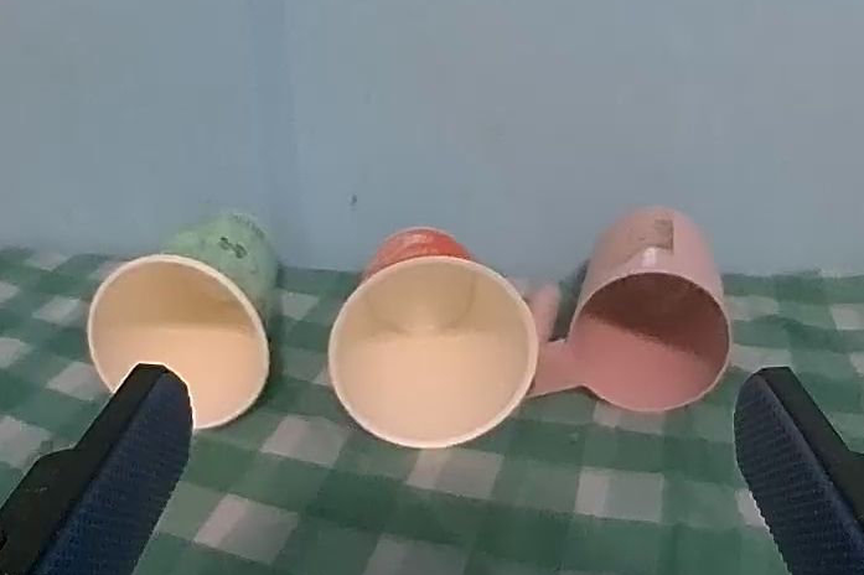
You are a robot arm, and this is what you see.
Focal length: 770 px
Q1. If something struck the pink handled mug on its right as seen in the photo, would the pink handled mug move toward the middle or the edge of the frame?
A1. The middle

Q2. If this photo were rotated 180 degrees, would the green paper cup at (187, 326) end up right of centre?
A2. Yes

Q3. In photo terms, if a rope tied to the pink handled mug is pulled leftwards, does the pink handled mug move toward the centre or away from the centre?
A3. Toward the centre

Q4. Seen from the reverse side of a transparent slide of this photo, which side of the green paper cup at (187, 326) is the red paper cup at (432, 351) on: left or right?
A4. Left

